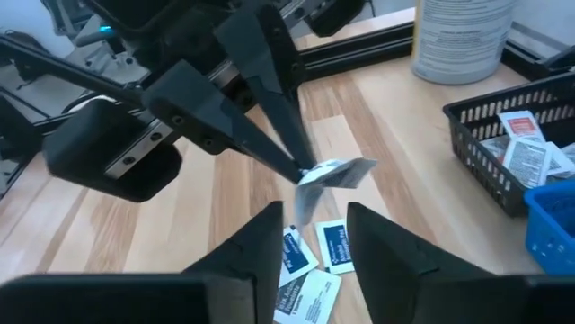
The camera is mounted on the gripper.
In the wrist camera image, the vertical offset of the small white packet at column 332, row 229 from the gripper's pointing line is 0.095 meters down.
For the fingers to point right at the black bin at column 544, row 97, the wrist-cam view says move up.
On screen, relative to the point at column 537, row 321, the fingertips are higher.
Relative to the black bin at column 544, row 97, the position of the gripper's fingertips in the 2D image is lower.
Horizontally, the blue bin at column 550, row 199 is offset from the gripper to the right.
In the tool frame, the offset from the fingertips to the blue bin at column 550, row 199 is 0.164 meters right, 0.035 meters down and 0.077 meters forward.
